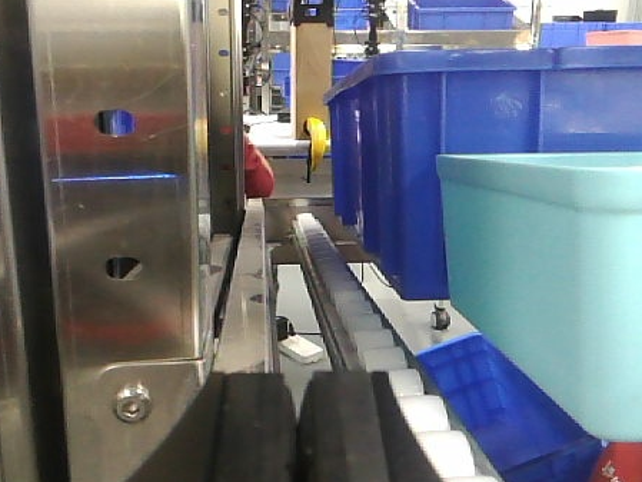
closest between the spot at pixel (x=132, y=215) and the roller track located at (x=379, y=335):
spot at pixel (x=132, y=215)
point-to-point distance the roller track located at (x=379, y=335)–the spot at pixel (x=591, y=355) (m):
0.220
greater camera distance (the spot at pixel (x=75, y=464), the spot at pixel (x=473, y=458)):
spot at pixel (x=473, y=458)
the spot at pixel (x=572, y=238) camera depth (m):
0.296
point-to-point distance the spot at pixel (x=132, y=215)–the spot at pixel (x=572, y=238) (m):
0.179
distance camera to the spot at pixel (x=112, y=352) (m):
0.236
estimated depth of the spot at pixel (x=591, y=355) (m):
0.296
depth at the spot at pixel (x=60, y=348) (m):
0.234
